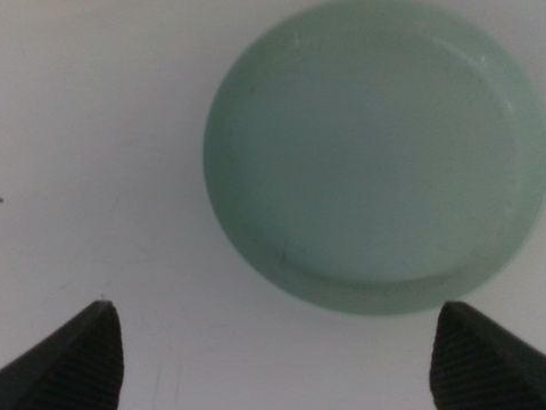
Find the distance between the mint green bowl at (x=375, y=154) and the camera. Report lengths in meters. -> 0.302 m.
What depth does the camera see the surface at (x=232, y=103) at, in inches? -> 12.1 in.
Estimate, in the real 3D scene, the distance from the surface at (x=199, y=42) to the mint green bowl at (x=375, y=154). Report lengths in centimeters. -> 13.5 cm.
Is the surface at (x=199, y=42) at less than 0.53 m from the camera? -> Yes.
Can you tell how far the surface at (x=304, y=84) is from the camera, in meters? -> 0.313 m.
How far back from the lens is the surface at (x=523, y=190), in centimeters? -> 29.2 cm.
